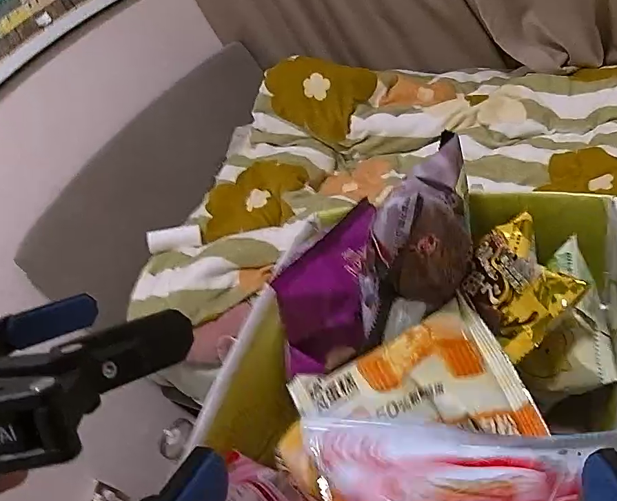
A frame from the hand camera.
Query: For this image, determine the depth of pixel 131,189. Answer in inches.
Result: 45.4
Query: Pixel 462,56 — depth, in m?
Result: 1.240
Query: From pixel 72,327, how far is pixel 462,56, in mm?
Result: 1387
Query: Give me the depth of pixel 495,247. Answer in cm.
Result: 24.6
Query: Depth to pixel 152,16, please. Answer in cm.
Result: 129.3
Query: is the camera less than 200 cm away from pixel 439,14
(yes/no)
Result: Yes.
